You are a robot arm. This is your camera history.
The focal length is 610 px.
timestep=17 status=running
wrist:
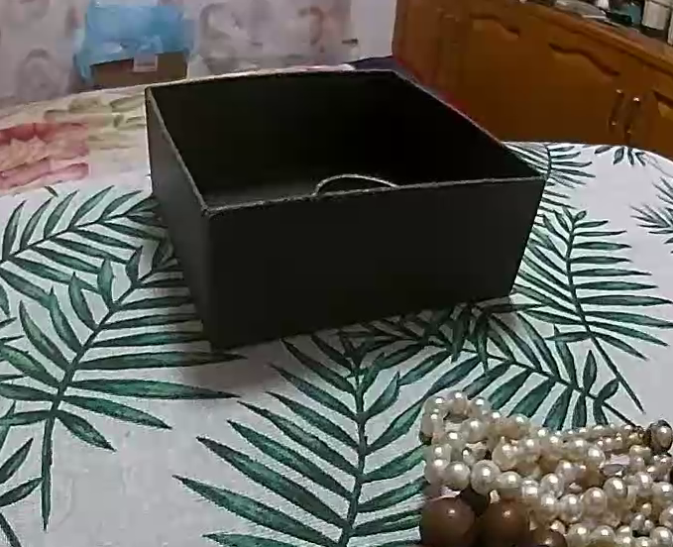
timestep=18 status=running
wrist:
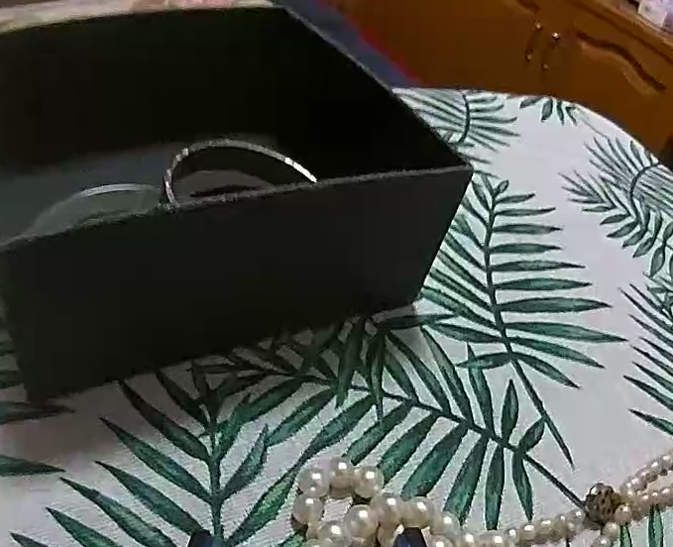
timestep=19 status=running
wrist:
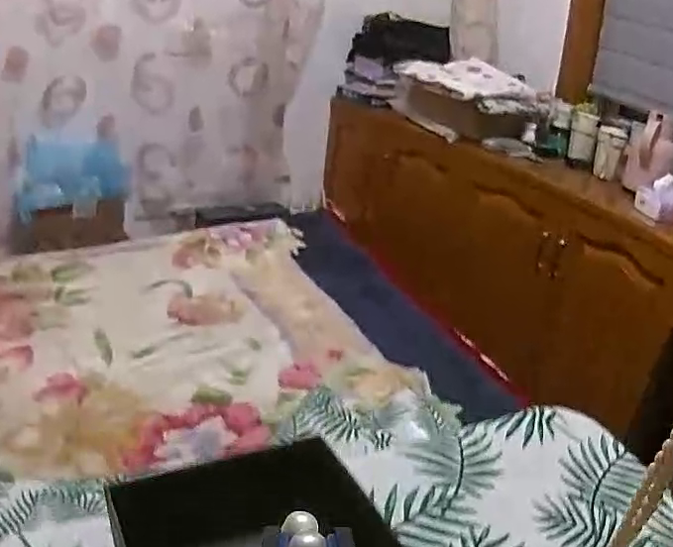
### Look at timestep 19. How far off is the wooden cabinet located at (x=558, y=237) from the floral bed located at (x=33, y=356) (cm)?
125.4 centimeters

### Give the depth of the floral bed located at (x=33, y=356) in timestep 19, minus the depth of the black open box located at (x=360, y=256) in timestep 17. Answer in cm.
74.4 centimeters

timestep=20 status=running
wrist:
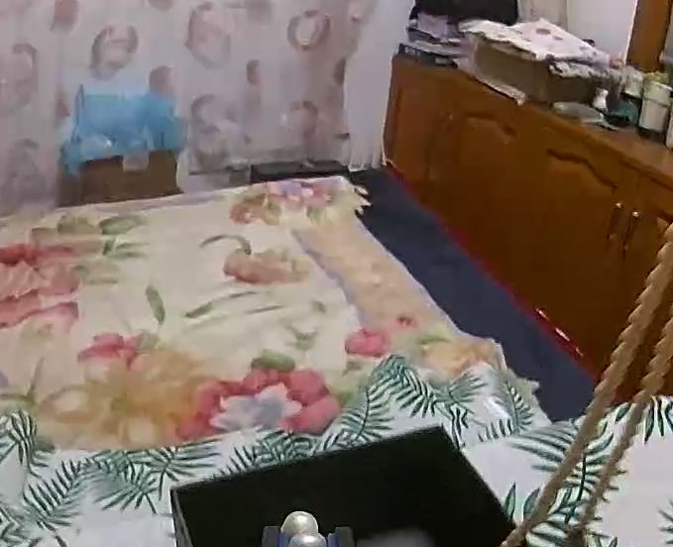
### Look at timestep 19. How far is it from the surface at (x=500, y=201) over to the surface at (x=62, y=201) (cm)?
132.6 centimeters

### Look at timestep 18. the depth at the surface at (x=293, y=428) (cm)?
16.0 centimeters

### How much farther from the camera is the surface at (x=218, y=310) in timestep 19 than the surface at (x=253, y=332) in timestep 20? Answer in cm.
25.0 centimeters

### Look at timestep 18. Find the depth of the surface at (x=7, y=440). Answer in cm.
13.6 centimeters

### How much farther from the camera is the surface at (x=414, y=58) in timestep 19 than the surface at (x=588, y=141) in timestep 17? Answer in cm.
56.9 centimeters

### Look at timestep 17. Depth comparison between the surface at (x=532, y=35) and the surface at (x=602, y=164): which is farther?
the surface at (x=532, y=35)

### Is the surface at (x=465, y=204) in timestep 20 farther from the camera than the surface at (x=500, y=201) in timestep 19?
yep

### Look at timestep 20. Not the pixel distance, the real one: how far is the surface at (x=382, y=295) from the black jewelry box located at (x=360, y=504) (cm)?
79.9 centimeters

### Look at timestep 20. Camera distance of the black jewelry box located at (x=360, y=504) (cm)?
26.8 centimeters

